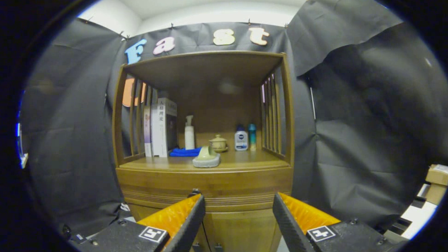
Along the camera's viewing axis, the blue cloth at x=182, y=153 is 582 mm out.
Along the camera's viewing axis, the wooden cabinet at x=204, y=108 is 743 mm out.
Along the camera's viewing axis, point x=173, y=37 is 1134 mm out.
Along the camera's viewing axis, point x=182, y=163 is 463 mm out.
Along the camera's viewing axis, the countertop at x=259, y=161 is 456 mm out.
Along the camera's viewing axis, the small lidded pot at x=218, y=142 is 654 mm out.
